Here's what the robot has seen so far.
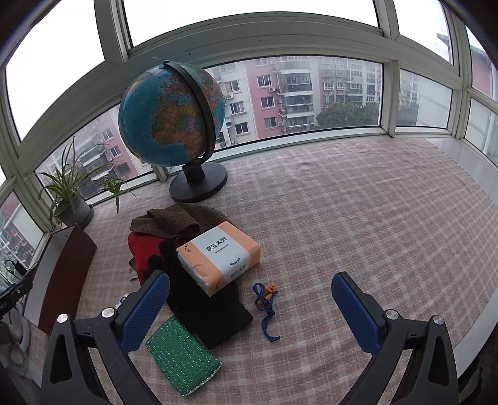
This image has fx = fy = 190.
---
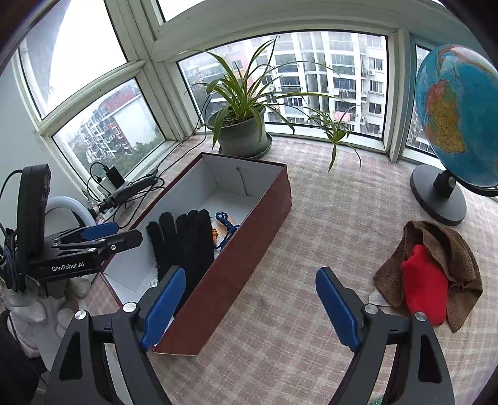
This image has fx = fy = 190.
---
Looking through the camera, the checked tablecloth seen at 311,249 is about 11 inches away.
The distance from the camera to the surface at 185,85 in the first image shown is 10 inches.
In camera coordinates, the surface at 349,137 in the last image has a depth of 17 inches.
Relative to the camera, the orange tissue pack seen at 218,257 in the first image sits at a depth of 11 inches.
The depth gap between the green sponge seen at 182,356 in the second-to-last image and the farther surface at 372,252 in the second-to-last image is 3 inches.
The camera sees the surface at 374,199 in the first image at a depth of 15 inches.
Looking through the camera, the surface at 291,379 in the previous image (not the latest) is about 7 inches away.
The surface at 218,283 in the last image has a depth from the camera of 9 inches.
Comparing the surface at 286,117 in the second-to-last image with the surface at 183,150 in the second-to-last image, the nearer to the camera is the surface at 183,150 in the second-to-last image.
